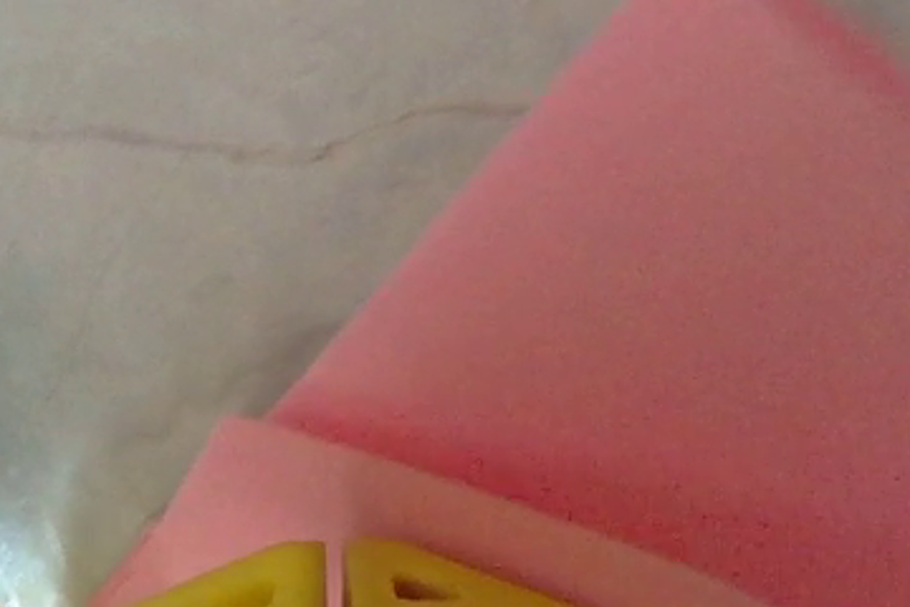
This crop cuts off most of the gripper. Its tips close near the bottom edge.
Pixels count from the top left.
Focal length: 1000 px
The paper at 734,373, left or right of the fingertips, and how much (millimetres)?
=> right by 29 millimeters
